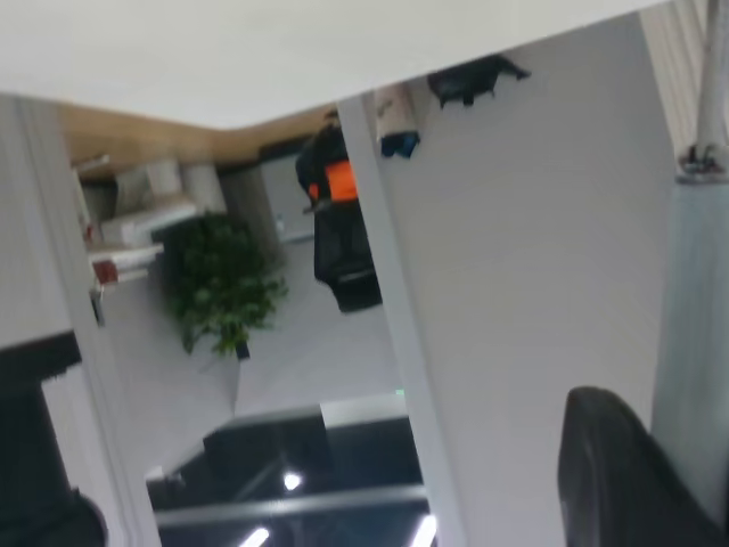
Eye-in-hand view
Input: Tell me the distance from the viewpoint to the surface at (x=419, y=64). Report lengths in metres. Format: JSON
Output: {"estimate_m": 0.59}
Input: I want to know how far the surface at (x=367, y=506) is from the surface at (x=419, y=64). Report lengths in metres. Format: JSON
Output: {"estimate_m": 4.16}
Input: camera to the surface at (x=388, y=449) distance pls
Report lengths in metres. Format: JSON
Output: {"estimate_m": 4.86}
